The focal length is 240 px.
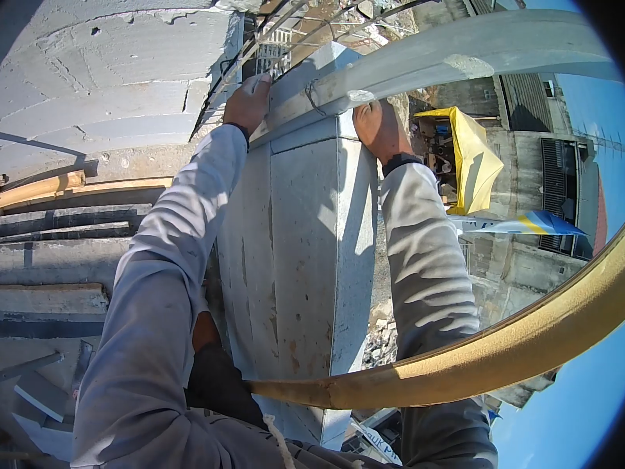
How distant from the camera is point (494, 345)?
4.18 inches

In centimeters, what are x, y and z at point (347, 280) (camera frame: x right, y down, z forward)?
(4.9, 6.2, 32.3)

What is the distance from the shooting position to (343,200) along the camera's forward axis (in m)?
0.295

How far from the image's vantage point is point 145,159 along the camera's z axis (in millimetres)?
771

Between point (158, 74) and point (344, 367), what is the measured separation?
1.912 ft

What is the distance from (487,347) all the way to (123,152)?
1135 millimetres

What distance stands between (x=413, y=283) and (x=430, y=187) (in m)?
0.110

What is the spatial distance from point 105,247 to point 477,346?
2.832ft

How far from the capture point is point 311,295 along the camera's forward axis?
368mm

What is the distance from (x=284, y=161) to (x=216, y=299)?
33.97 inches

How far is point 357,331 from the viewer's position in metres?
0.356

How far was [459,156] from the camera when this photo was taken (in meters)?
6.087

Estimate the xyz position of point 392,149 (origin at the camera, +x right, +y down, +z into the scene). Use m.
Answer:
(0.096, -0.100, 0.260)

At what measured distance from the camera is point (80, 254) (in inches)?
19.39

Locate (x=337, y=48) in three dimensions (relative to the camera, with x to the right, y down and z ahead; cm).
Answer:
(4.1, -25.6, 25.7)

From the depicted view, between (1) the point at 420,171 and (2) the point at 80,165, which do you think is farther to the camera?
(2) the point at 80,165

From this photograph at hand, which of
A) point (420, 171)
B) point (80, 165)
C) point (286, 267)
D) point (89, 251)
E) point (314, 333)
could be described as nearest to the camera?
point (420, 171)

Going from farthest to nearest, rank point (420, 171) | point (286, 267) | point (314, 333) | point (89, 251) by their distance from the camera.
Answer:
point (89, 251) > point (286, 267) > point (314, 333) > point (420, 171)

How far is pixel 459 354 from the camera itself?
4.99 inches

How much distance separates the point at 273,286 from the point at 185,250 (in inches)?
10.98

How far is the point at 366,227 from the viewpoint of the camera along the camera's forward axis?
0.326m

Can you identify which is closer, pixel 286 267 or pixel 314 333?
pixel 314 333
